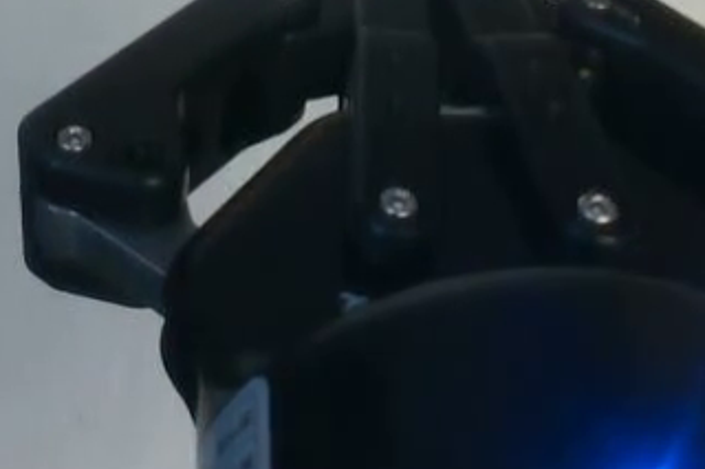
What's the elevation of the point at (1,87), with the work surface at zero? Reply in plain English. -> Its height is 0.00 m.
